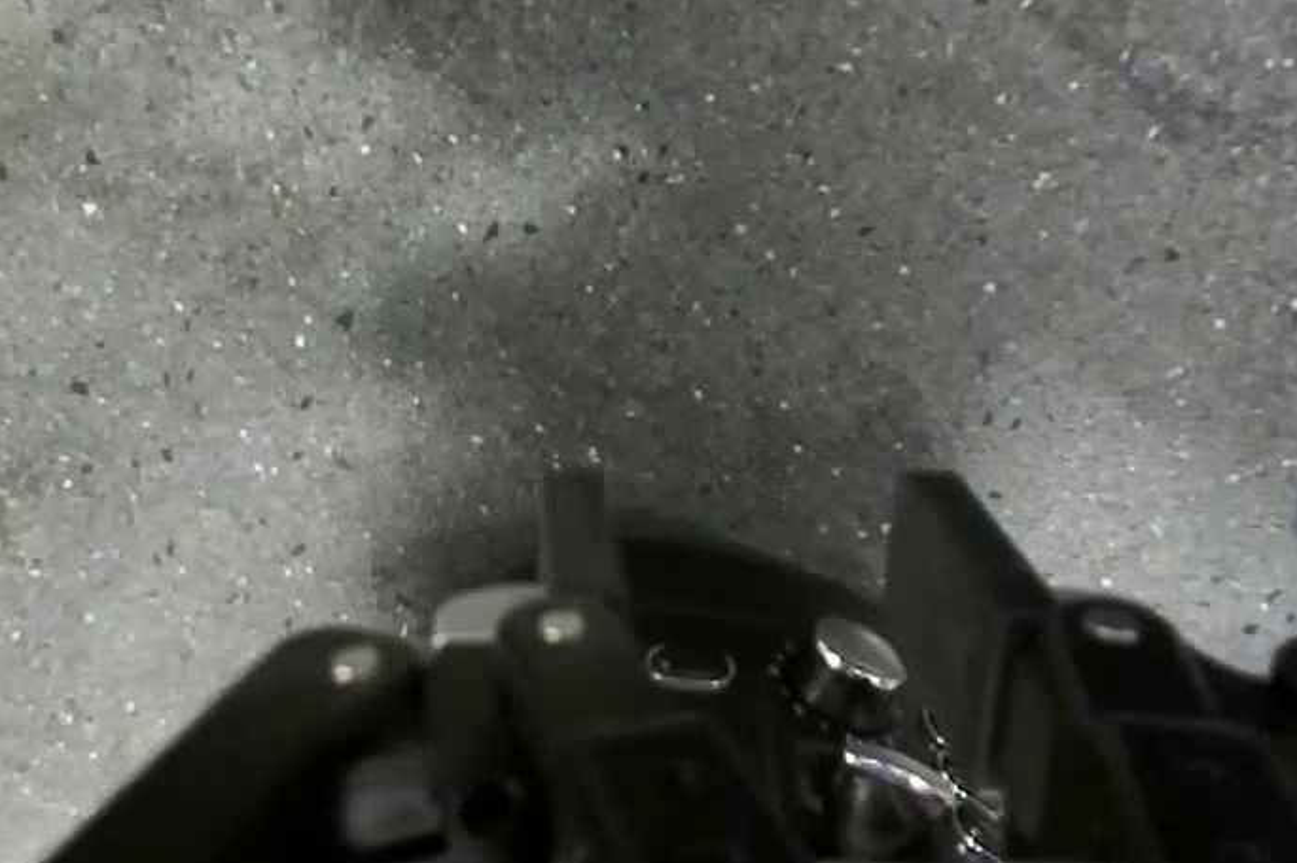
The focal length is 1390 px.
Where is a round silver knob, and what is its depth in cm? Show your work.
Position in the image: (849, 665)
Edge pixels: (804, 646), (894, 705)
Span in the image = √((894 - 804)² + (705 - 646)²) = 108 px
Actual span ≈ 2.3 cm
Depth = focal length · actual span / span in the image = 1390 · 2.3 / 108 = 29.6 cm
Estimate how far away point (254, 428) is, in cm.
36.9
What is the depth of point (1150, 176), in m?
0.33
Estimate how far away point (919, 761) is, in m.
0.30
